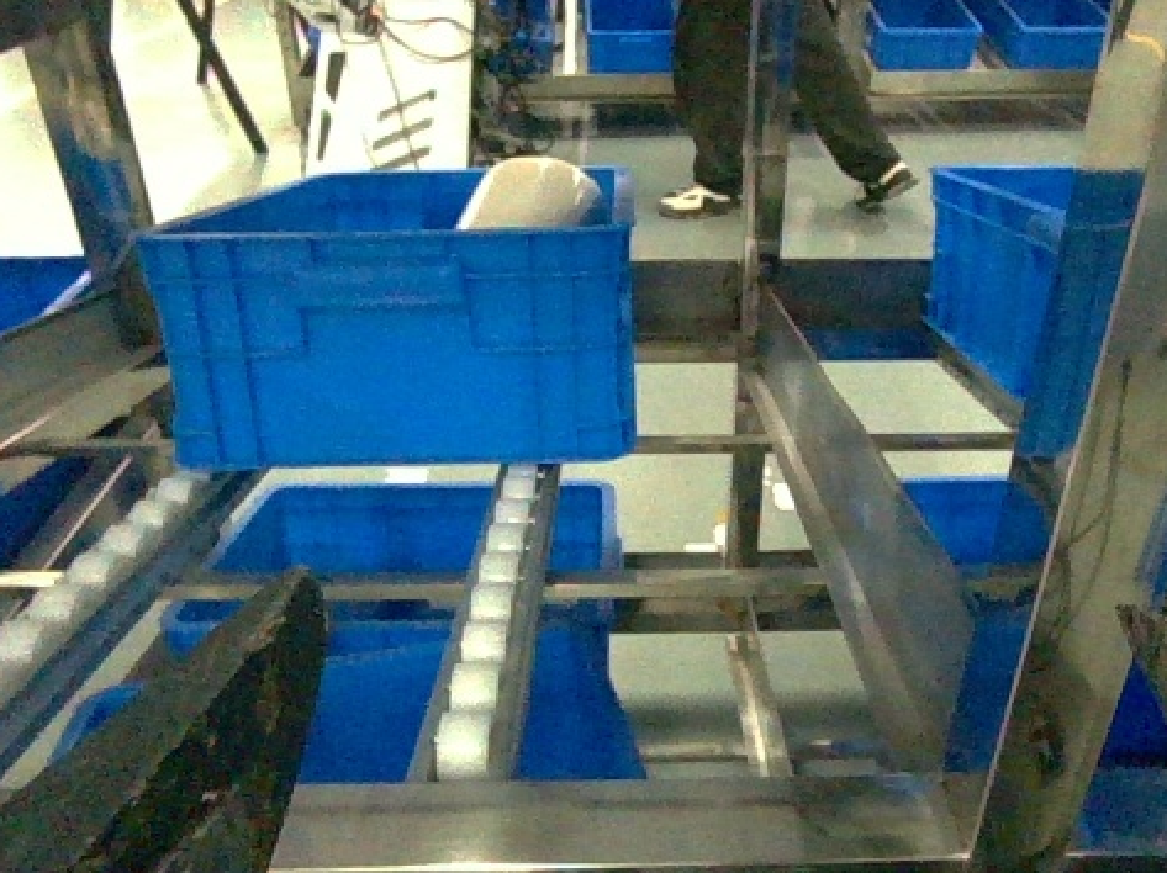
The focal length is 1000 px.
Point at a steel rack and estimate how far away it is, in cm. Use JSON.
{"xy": [1131, 255], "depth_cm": 25.6}
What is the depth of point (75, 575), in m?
0.569
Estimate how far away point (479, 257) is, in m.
0.633
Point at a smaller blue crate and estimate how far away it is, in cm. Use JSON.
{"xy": [391, 341], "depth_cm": 65.3}
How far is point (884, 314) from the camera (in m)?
1.078
